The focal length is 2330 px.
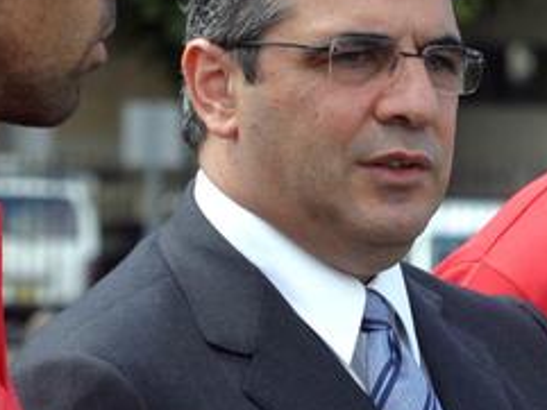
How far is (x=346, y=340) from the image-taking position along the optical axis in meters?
2.98

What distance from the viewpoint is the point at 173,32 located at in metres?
10.4

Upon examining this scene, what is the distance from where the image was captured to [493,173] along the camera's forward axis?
18729mm

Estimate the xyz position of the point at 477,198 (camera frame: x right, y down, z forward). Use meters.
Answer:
(1.53, -0.05, 17.47)

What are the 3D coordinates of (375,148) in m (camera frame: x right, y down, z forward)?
(0.13, -0.07, 2.95)

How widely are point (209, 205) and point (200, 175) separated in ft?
0.20

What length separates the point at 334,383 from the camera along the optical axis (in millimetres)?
2883

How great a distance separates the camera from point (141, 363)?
9.06 ft

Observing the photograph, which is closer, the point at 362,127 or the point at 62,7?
the point at 62,7

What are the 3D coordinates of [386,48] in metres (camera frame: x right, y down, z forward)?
(0.15, -0.20, 2.98)

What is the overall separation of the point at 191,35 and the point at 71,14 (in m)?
0.83

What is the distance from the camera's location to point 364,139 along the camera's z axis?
9.69 ft

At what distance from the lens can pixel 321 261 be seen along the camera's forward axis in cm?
300

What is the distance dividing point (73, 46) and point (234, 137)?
2.36ft

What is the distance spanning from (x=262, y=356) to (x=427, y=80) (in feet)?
1.40

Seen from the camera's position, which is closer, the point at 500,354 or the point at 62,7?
the point at 62,7

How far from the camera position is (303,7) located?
2.99m

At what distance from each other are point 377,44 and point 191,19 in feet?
1.04

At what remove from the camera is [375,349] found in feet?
9.95

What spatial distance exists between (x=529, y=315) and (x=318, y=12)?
62cm
